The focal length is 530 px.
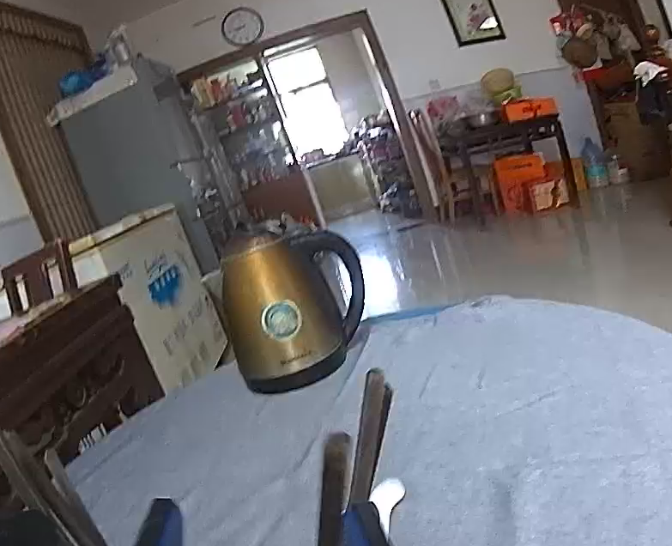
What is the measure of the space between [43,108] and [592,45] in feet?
14.966

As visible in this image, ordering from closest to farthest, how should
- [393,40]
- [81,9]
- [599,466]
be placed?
[599,466] < [81,9] < [393,40]

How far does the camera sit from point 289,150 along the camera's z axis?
466.7 centimetres

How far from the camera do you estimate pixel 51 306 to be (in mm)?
877

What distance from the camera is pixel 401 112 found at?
15.008 ft

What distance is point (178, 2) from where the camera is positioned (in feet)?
13.977

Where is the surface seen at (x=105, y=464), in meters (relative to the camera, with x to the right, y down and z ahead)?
(-0.316, 0.258, 0.643)

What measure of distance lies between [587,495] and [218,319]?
2.647m

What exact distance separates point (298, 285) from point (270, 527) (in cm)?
34.9

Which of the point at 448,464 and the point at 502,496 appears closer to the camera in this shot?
the point at 502,496

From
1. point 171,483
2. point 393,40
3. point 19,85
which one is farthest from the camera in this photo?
point 393,40

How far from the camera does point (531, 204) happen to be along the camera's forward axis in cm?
404.2

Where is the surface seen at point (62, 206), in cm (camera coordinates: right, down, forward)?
(-150.7, -42.8, 267.5)

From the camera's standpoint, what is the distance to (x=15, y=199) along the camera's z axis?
7.445 feet

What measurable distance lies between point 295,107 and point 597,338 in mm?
4531

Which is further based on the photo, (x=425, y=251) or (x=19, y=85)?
(x=425, y=251)

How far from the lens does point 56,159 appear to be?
9.040 ft

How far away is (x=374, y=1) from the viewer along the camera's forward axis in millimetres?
4304

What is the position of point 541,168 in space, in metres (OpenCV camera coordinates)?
(1.667, -0.889, 4.001)

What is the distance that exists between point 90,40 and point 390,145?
2798 millimetres

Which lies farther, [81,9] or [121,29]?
[81,9]

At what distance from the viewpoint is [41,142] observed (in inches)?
103.75

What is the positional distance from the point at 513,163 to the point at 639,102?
1489 millimetres
